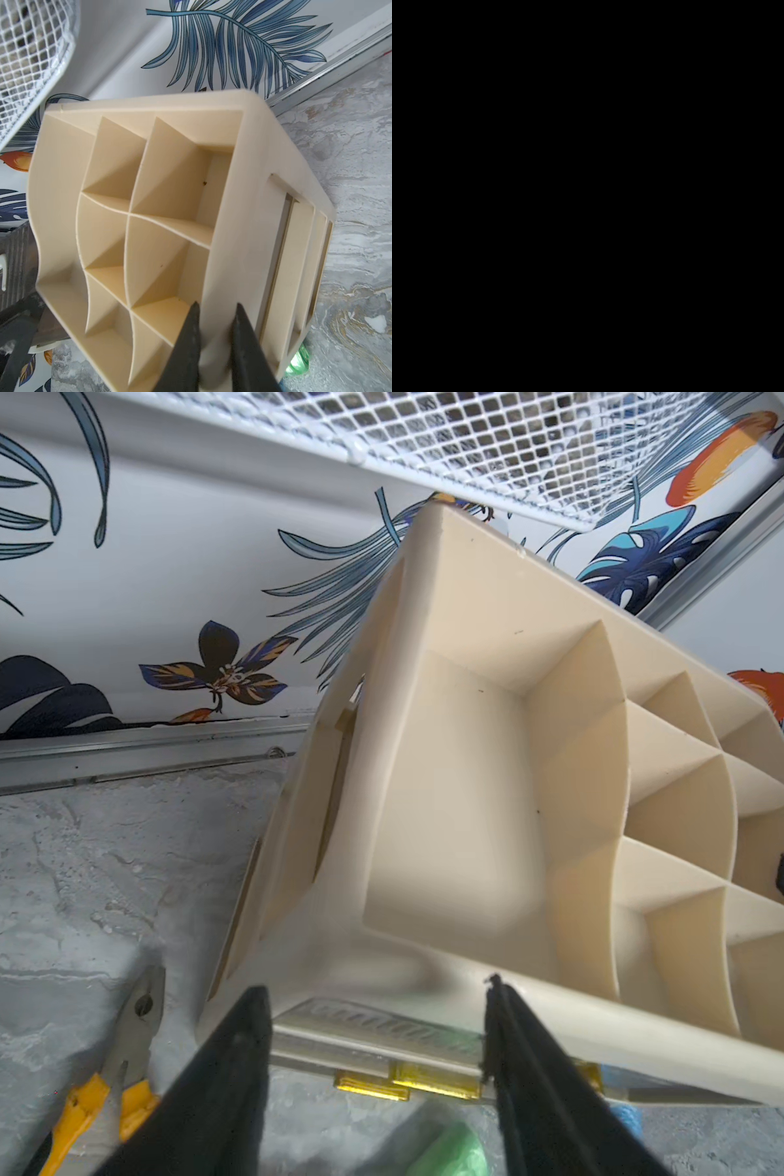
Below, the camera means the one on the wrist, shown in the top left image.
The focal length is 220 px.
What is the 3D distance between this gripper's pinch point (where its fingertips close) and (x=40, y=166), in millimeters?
201

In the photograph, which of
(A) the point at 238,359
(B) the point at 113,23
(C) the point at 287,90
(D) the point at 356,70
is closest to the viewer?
(A) the point at 238,359

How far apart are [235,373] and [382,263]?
0.29 meters

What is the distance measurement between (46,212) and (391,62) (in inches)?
18.32

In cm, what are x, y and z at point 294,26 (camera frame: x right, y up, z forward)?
(14.2, 22.6, 29.7)

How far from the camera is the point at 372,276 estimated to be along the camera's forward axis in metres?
0.26

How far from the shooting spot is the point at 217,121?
0.319 ft

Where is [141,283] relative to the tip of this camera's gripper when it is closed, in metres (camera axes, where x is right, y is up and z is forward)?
(-0.043, 0.001, 0.041)

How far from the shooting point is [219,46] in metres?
0.31

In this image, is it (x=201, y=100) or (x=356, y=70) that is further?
(x=356, y=70)

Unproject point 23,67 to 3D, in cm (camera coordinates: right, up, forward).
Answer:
(-10.7, 7.5, 14.8)

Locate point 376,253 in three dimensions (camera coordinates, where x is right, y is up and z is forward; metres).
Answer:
(0.231, -0.068, 0.258)

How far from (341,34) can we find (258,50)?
135mm

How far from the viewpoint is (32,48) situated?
14.4 cm

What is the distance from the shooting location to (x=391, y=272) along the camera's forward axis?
246 millimetres

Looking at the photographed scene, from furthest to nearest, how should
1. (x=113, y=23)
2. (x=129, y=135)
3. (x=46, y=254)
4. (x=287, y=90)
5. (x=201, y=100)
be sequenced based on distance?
(x=287, y=90), (x=113, y=23), (x=46, y=254), (x=129, y=135), (x=201, y=100)

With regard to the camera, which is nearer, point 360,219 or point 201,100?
point 201,100

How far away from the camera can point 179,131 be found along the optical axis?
0.13m

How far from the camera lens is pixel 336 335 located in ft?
0.89

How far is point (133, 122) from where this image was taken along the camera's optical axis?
14.3 cm

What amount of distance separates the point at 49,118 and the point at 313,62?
39.0 cm

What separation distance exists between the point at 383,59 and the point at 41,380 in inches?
41.74

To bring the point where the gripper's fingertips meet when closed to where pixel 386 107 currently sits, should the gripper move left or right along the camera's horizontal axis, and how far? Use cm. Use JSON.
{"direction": "right", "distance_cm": 25.4}

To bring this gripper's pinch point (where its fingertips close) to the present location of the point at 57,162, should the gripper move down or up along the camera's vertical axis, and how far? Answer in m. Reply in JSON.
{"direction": "up", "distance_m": 0.078}

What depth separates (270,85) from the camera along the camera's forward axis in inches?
15.34

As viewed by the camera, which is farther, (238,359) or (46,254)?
(46,254)

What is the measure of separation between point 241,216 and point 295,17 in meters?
0.34
